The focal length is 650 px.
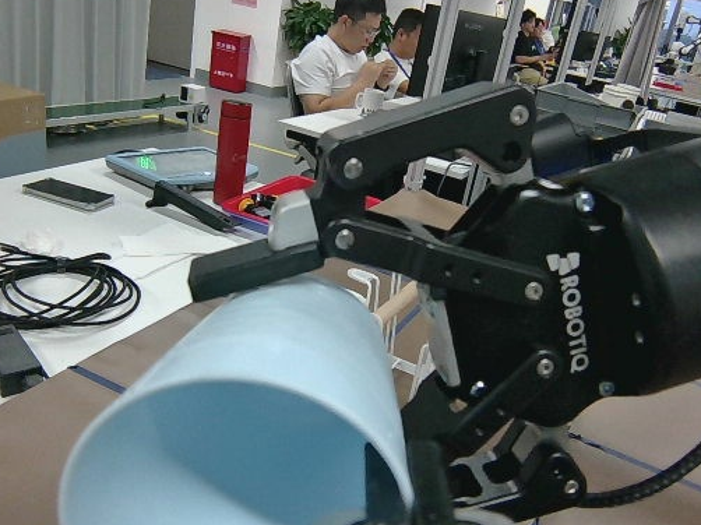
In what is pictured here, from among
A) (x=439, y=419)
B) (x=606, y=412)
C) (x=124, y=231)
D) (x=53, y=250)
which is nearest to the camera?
(x=439, y=419)

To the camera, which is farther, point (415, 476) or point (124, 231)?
point (124, 231)

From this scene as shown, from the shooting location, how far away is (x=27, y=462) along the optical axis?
1.805ft

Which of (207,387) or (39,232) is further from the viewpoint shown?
(39,232)

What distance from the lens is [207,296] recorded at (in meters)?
0.179

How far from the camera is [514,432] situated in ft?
0.724

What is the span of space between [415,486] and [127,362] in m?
0.621

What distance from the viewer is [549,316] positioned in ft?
0.647

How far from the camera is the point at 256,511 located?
18.6cm

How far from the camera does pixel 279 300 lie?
0.589 feet

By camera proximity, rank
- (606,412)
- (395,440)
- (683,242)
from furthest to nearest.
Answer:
(606,412), (683,242), (395,440)

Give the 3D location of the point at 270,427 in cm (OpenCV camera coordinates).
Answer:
(-2.5, 5.2, 20.4)

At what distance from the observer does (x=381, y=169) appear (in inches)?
6.87

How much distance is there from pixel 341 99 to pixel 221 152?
1.357 m

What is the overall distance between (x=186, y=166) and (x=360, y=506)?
1.367 meters

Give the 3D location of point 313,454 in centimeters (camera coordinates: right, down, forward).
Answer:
(-1.2, 6.0, 20.5)

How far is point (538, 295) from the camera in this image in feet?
0.611

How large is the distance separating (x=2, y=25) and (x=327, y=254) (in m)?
4.069

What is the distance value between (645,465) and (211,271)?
657 mm

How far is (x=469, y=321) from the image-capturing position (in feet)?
0.634

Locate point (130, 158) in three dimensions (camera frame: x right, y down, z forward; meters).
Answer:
(-0.496, -0.235, 1.466)

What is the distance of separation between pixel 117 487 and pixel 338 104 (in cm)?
253.7

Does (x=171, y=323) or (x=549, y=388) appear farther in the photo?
(x=171, y=323)
